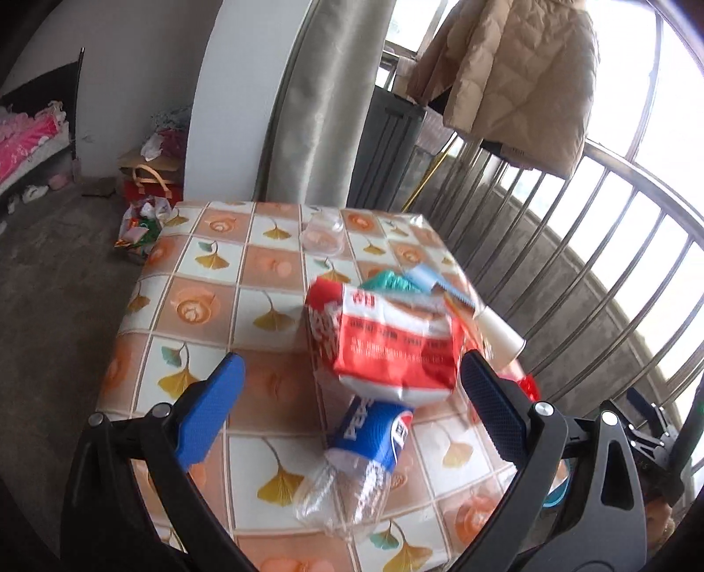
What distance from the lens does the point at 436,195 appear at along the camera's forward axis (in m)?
1.696

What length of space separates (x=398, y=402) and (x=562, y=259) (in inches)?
42.80

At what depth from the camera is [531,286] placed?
3.345 feet

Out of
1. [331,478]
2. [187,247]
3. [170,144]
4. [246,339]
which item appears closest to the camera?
[331,478]

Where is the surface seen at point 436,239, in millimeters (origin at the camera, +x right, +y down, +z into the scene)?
(226, -112, 704)

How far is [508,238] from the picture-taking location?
3.728ft

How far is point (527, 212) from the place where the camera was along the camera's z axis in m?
1.063

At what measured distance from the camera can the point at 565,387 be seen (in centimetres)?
76.5

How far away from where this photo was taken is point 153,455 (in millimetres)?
43

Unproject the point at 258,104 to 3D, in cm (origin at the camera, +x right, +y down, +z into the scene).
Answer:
(-31.2, -57.6, 71.2)

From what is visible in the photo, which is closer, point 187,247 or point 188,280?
point 188,280

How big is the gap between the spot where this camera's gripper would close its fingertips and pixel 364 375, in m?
0.078

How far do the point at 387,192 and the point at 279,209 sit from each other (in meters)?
0.614

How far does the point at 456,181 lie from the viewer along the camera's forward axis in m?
1.579

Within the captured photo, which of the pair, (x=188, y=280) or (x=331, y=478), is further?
(x=188, y=280)

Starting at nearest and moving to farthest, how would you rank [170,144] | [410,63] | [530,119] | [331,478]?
[331,478]
[530,119]
[170,144]
[410,63]

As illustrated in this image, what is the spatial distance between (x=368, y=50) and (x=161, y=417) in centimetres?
97.9

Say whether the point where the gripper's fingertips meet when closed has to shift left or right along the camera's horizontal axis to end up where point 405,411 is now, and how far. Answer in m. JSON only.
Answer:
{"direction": "right", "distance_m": 0.047}

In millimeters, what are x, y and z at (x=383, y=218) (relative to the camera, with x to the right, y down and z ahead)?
(76, -159, 680)

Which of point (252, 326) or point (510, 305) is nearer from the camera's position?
point (252, 326)

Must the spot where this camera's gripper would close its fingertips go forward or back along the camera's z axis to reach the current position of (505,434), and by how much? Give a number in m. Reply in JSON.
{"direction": "back", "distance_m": 0.066}

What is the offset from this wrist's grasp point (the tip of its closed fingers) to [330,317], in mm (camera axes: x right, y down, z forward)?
(-19, -4, 95)

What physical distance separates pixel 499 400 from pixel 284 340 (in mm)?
276

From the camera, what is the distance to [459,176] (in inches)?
61.56

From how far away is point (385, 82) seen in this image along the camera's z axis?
3.782 ft

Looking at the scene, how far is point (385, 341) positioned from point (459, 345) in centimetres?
7.5

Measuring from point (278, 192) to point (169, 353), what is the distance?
2.416 feet
